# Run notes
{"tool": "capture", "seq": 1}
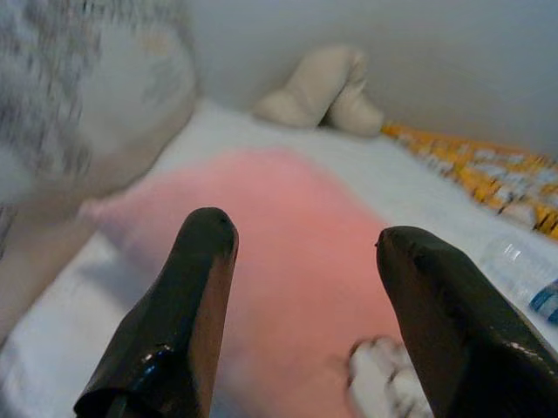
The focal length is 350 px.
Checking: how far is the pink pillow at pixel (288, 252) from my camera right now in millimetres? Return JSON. {"estimate_mm": 289}
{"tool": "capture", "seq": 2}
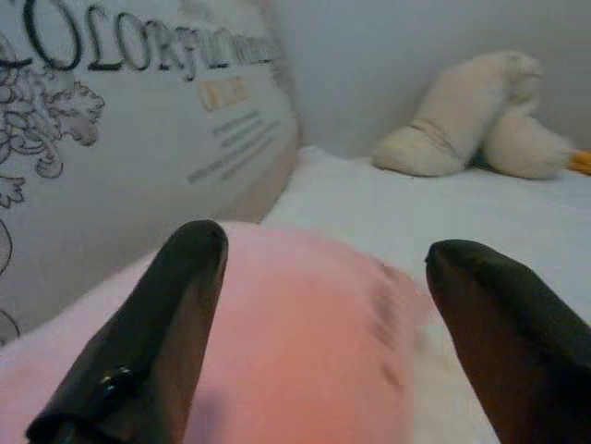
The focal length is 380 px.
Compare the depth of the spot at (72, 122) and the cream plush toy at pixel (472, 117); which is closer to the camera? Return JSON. {"estimate": "spot at (72, 122)"}
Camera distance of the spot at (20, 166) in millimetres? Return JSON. {"estimate_mm": 246}
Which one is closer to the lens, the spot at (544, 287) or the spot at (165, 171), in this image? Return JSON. {"estimate": "spot at (544, 287)"}
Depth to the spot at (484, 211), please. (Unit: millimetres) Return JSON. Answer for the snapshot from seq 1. {"estimate_mm": 812}
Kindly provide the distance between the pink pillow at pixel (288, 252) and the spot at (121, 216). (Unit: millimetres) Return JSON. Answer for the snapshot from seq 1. {"estimate_mm": 152}
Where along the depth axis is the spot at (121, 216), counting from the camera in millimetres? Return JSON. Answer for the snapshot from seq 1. {"estimate_mm": 314}
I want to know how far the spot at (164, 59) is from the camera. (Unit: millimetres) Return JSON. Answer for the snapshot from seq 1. {"estimate_mm": 805}
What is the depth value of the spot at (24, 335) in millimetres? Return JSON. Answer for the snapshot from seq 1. {"estimate_mm": 310}
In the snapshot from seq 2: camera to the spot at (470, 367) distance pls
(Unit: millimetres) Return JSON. {"estimate_mm": 86}
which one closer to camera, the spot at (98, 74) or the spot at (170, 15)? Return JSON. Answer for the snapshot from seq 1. {"estimate": "spot at (98, 74)"}
